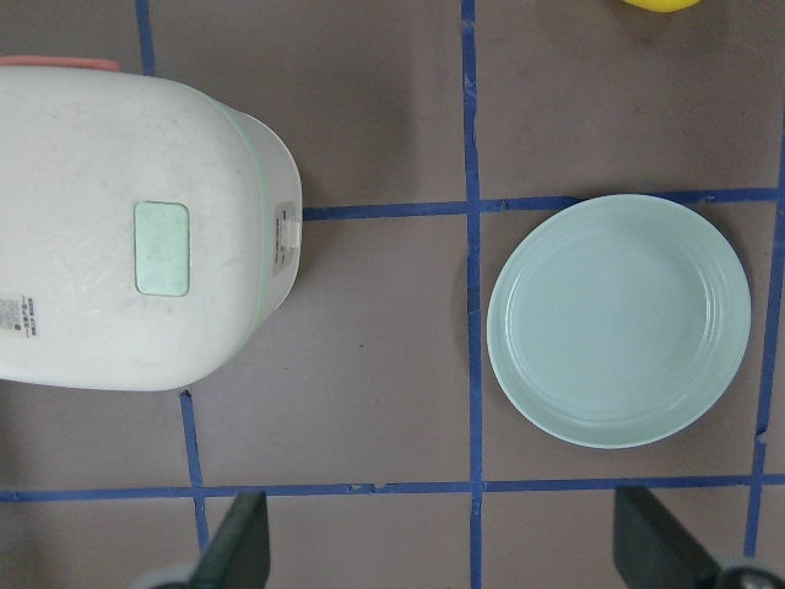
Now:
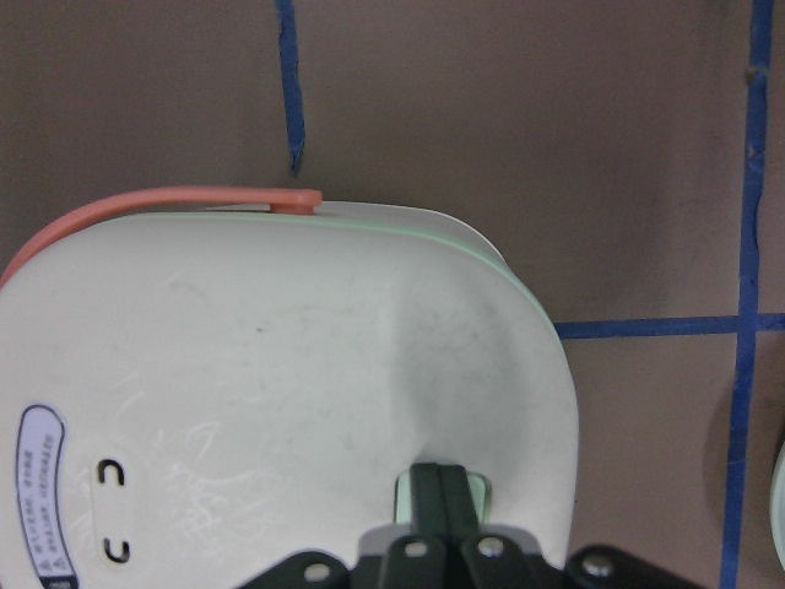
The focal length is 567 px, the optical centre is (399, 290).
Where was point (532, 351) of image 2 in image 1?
[211, 135]
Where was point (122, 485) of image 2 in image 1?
out of view
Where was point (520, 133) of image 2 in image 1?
[308, 64]
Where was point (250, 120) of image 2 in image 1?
[114, 50]
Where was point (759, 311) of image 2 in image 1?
[481, 197]
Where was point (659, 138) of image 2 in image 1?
[404, 70]
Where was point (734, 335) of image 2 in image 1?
[464, 216]
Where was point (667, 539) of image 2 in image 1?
[429, 374]
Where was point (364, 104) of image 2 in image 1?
[197, 40]
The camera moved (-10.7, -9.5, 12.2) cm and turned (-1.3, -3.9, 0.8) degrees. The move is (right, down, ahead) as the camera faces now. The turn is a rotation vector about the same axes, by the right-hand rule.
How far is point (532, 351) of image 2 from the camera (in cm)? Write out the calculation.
Same point in image 1: (211, 135)
Lens distortion: small
Corrected for the turn = (211, 135) rotated by (1.3, 3.9, -0.8) degrees = (250, 127)
Shift in x = 250 − 532 = -282 px
Pixels from centre = 250 − 399 = -149 px
Depth = (focal length × move right − pixels from centre × move ahead) / shift = (567 × (-10.7) − (-149) × 12.2) / (-282) = (-6066.9 − (-1817.8)) / (-282) = -4249.1 / (-282) = 15.1 cm
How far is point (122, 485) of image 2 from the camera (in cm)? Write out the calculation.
Same point in image 1: out of view, so can't triangulate
Estimated depth ≈ 15.9 cm
